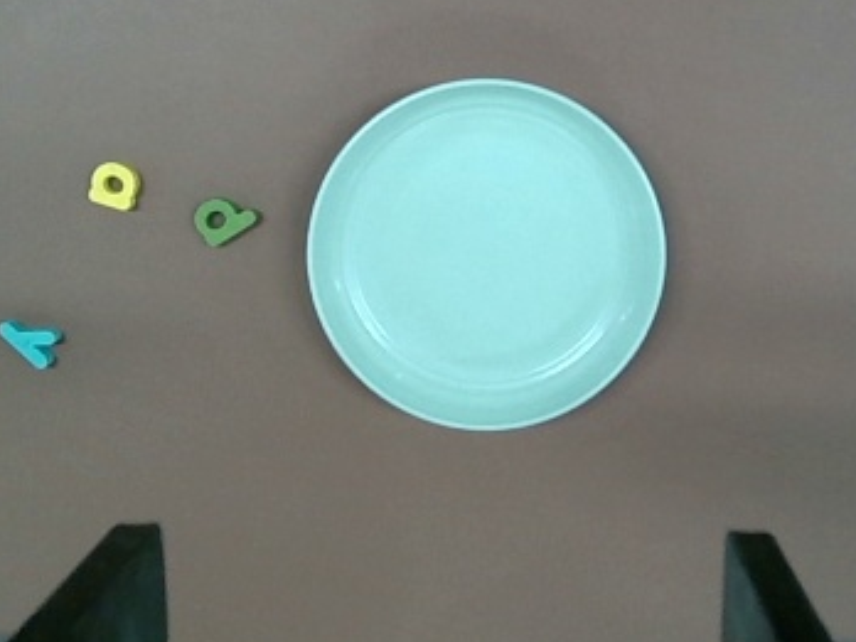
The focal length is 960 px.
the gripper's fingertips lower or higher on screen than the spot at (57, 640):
higher
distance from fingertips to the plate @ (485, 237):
38.9 cm
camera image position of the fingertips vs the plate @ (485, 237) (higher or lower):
lower
